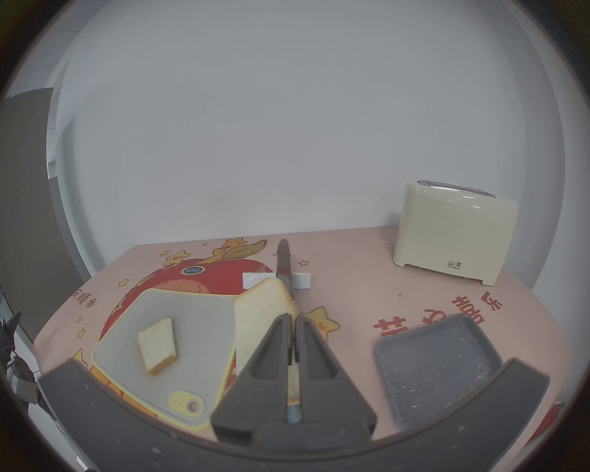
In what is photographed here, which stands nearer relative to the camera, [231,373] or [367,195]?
[231,373]

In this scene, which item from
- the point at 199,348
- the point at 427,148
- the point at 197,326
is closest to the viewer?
the point at 199,348

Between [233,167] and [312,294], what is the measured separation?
0.383 metres

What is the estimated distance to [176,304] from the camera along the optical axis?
19.0 cm

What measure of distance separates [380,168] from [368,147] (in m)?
0.071

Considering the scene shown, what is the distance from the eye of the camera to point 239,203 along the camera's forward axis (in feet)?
1.482

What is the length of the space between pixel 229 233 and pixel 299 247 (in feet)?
0.661

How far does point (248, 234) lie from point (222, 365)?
0.968 ft

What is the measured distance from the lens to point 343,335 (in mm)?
149

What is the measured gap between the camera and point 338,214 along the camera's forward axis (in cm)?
46.7

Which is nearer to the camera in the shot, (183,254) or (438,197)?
(438,197)

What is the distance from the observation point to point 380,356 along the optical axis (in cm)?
12.0

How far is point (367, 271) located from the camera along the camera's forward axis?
237mm

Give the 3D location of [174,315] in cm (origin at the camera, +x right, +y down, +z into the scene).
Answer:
(-16.3, 10.9, 17.3)

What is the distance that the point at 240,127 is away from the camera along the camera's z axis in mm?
357

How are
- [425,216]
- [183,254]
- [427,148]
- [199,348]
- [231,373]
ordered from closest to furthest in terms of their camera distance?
[231,373] < [199,348] < [425,216] < [183,254] < [427,148]

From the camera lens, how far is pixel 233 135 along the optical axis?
365mm

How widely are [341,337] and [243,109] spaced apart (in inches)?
19.93

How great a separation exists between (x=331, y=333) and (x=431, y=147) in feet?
1.954

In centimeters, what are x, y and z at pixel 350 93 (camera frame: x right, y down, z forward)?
(14.8, -37.3, 31.9)

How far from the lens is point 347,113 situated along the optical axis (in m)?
0.344

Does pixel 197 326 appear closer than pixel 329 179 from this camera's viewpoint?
Yes

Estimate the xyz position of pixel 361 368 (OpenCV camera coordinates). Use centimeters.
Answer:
(6.1, 12.0, 11.3)
